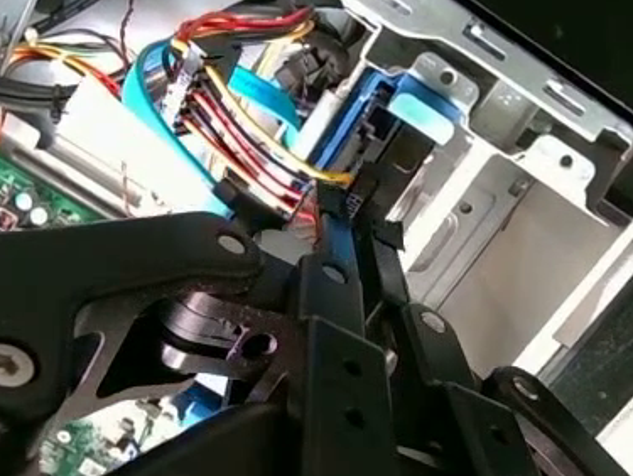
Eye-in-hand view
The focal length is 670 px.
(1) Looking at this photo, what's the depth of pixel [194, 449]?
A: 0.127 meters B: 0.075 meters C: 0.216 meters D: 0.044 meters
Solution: B: 0.075 meters
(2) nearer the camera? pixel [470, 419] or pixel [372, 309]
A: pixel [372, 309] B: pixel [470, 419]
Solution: B: pixel [470, 419]
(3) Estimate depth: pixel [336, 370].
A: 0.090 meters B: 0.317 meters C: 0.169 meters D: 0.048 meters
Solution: A: 0.090 meters
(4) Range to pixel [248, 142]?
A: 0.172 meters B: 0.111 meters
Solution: A: 0.172 meters
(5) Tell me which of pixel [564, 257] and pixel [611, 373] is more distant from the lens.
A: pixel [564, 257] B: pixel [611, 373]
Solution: A: pixel [564, 257]
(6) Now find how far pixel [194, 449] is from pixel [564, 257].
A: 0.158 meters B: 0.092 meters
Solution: A: 0.158 meters
